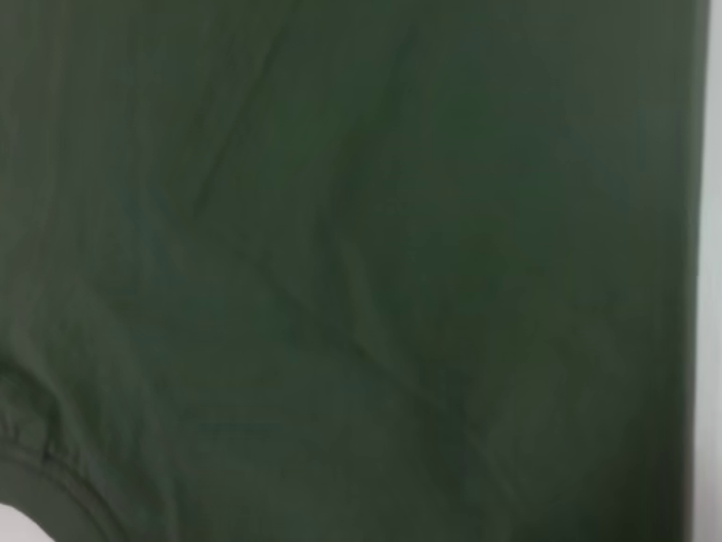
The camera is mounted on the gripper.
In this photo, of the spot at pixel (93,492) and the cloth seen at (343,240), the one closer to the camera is the cloth seen at (343,240).
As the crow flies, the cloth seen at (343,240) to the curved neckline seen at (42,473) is 168 millimetres.
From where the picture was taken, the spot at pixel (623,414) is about 195 millimetres away.
